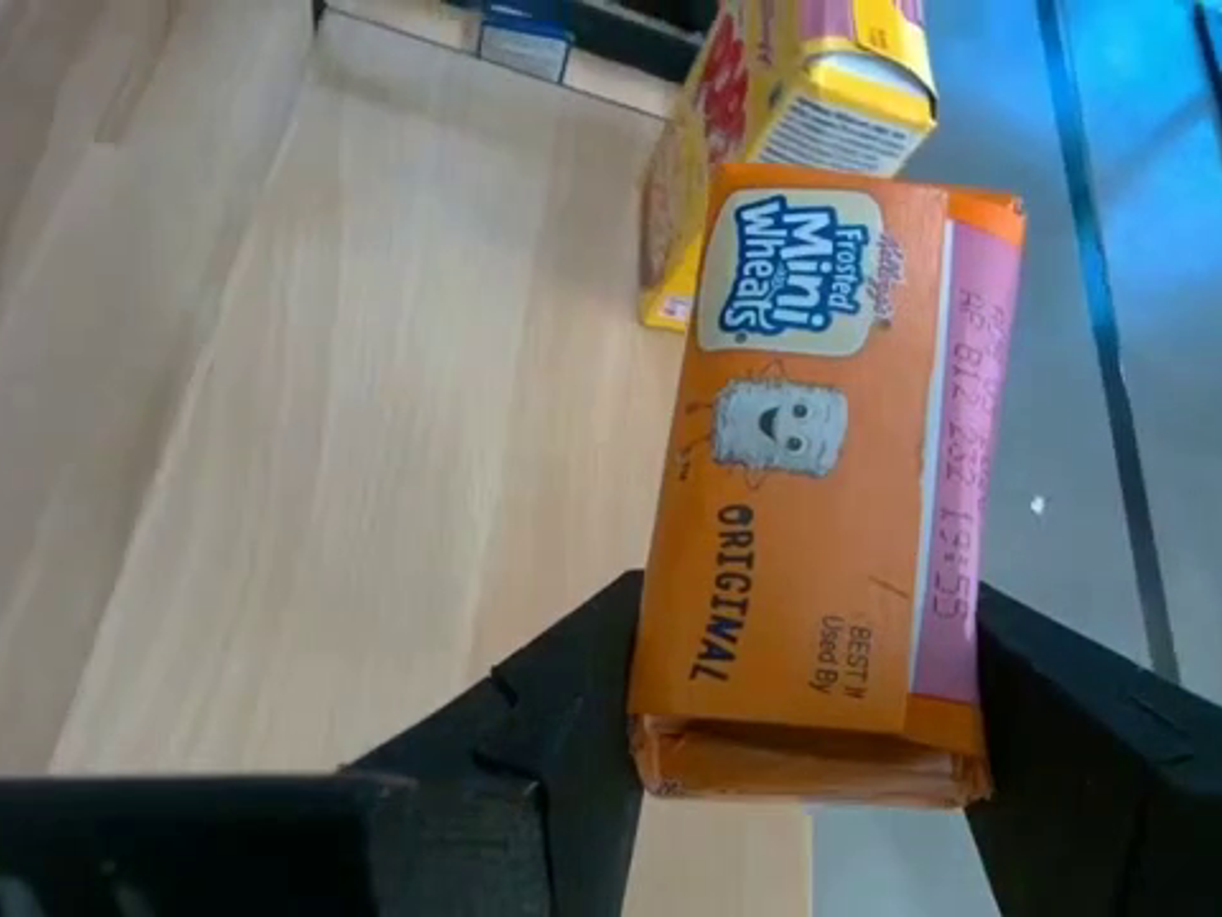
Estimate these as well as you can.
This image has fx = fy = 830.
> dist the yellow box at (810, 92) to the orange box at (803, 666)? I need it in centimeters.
Straight line: 15.8 cm.
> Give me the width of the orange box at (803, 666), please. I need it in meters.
About 0.034 m, judging by the image.
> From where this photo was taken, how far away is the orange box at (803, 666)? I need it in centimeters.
Somewhere near 8.0 cm.
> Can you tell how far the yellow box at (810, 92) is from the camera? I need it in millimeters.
Roughly 196 mm.
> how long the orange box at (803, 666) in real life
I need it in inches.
Approximately 2.8 in.
